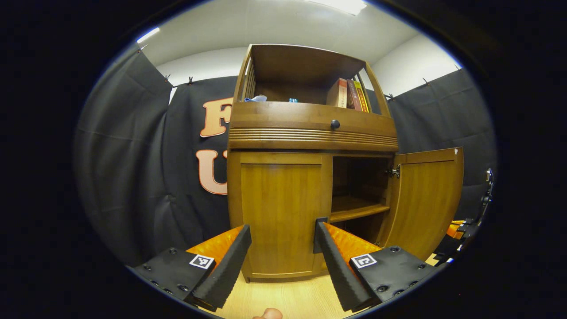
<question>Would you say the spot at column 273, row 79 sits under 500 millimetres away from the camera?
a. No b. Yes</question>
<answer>a.</answer>
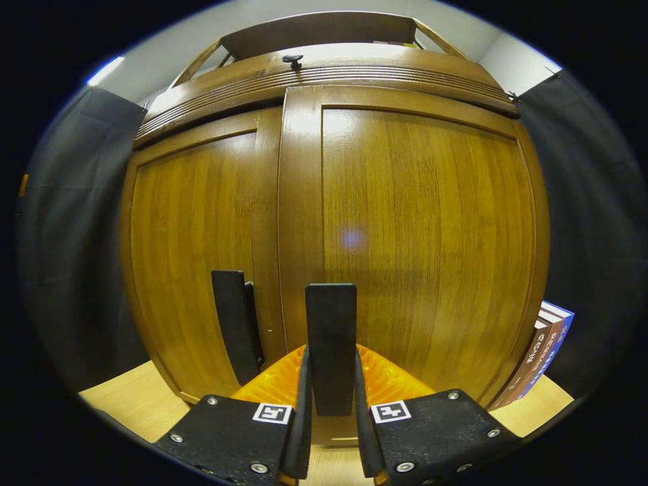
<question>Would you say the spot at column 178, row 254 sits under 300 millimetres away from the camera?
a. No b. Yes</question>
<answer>b.</answer>
